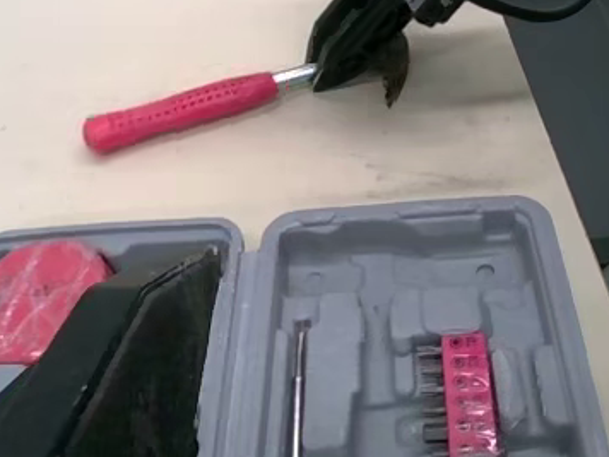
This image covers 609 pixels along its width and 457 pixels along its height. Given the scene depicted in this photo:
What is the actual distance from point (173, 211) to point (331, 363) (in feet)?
0.42

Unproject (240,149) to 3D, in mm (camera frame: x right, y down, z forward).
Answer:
(-32, -40, 352)

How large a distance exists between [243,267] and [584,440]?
0.14 m

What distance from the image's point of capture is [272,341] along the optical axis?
0.25m

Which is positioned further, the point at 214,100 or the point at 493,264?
the point at 214,100

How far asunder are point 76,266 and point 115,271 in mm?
18

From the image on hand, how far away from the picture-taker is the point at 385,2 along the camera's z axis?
0.32 m

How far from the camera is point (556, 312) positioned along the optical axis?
0.766 ft

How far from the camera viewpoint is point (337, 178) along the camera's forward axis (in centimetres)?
32.7

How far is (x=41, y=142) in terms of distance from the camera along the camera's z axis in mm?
382

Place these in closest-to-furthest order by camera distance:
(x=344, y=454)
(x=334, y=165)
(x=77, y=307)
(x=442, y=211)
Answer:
1. (x=77, y=307)
2. (x=344, y=454)
3. (x=442, y=211)
4. (x=334, y=165)

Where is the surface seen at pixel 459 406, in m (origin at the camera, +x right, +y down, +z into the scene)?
(0.052, 0.060, 0.222)

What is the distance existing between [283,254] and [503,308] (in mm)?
92

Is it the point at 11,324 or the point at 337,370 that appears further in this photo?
the point at 11,324

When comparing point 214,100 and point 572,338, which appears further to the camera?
point 214,100

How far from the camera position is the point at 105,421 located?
67mm

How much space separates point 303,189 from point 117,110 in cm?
11.4

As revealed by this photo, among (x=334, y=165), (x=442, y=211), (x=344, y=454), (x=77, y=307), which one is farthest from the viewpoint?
(x=334, y=165)

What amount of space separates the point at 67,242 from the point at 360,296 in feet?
0.41

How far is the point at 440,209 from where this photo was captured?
272 mm

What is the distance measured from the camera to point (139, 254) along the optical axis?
0.976 ft

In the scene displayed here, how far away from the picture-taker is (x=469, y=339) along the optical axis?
237mm

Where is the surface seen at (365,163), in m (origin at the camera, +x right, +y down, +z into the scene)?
(0.031, -0.032, 0.331)
